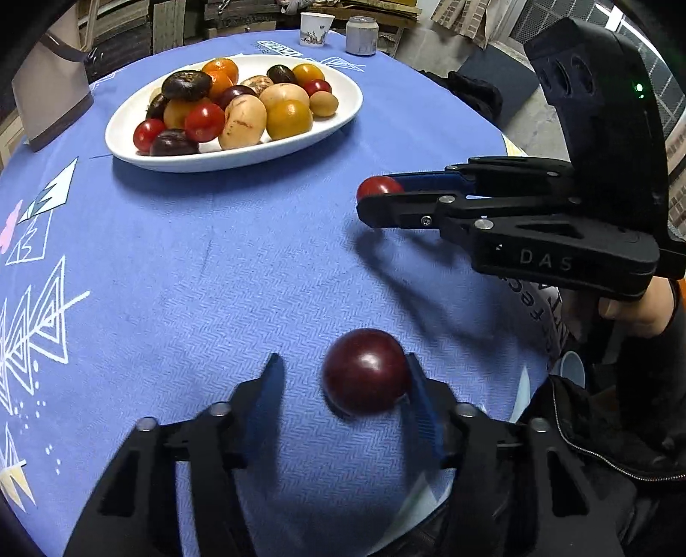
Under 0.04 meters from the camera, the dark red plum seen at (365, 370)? no
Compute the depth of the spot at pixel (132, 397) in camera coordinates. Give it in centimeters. about 9.7 centimeters
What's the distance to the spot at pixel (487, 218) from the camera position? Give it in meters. about 0.082 meters
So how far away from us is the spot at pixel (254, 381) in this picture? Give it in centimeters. about 9.6 centimeters
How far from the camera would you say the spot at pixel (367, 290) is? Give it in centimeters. about 15.3 centimeters
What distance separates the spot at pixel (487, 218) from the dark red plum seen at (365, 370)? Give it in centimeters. about 7.4 centimeters
